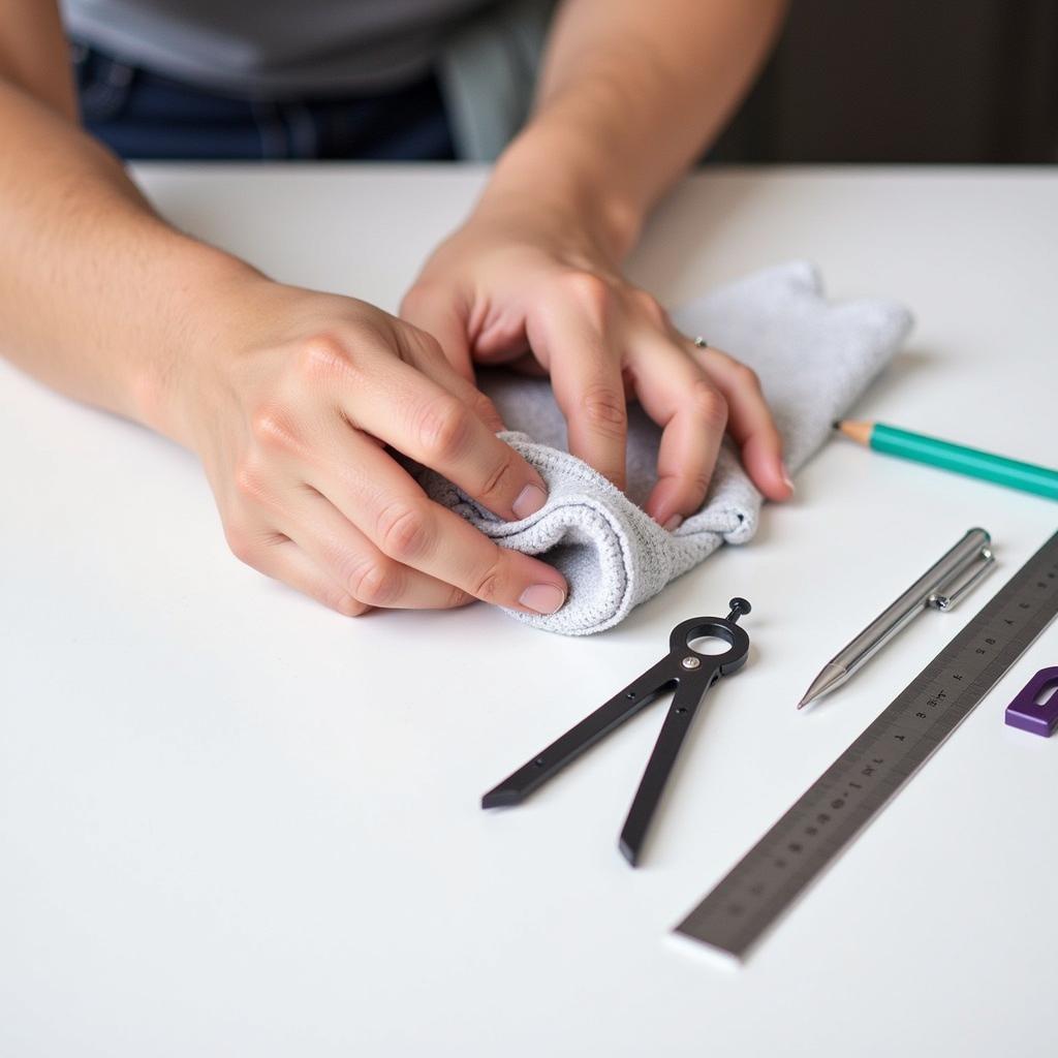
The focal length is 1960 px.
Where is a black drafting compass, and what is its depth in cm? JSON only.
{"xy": [627, 705], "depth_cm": 64.9}
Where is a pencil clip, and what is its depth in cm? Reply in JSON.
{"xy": [963, 580], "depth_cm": 70.9}
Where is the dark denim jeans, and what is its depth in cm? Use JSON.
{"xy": [254, 124], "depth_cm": 114.8}
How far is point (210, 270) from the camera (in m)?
0.771
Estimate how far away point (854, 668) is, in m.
0.669
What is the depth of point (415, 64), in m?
1.143
